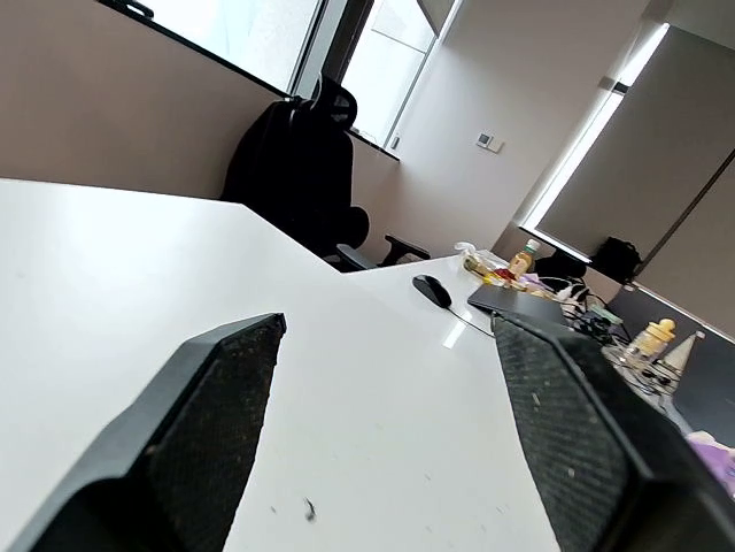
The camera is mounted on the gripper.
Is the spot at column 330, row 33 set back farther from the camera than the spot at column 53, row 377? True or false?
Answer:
True
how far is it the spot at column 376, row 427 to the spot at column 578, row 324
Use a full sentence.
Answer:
The spot at column 376, row 427 and the spot at column 578, row 324 are 45.6 inches apart.
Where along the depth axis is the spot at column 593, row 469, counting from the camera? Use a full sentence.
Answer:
The distance between the lens and the spot at column 593, row 469 is 2.2 inches.
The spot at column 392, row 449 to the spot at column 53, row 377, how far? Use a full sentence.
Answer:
As the crow flies, the spot at column 392, row 449 to the spot at column 53, row 377 is 9.6 inches.
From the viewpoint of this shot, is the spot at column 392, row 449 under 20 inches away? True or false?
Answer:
True
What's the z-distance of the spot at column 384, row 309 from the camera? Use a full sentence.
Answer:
The camera is separated from the spot at column 384, row 309 by 21.8 inches.
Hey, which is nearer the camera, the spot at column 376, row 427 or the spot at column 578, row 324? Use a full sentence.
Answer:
Out of the spot at column 376, row 427 and the spot at column 578, row 324, closest to the camera is the spot at column 376, row 427.
